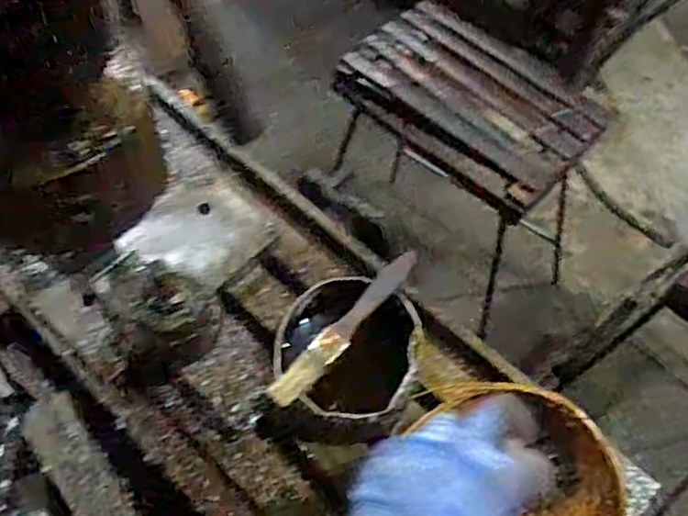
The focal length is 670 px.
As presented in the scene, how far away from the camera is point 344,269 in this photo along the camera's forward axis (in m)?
0.579

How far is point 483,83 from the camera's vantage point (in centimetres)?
111.8

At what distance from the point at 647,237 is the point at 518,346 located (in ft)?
1.342

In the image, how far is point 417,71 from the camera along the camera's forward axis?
1128 millimetres

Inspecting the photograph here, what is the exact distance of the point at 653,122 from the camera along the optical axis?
177.4 cm

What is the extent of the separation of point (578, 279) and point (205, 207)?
50.15 inches

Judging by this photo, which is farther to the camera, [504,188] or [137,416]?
[504,188]

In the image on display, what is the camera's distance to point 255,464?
1.572ft

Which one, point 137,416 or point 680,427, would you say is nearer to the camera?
point 137,416

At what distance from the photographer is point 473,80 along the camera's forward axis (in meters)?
1.125

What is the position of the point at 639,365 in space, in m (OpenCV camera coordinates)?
(0.651, 0.237, 1.469)

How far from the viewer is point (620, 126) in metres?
1.845

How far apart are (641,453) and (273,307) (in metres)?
1.166

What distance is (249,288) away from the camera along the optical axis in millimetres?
556

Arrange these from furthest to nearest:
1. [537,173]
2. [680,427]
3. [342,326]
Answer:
1. [680,427]
2. [537,173]
3. [342,326]

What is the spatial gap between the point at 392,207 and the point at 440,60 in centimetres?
58.6

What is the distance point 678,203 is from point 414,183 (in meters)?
0.699

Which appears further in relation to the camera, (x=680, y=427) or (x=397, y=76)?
(x=680, y=427)

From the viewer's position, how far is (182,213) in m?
0.571

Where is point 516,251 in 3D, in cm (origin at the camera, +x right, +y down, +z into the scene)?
(42.5, -1.7, 164.2)

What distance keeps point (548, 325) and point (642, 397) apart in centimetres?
26.7

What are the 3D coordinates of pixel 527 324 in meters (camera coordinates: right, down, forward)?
(0.454, 0.165, 1.655)

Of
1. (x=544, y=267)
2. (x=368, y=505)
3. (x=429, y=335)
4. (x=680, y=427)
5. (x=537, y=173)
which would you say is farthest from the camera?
(x=544, y=267)
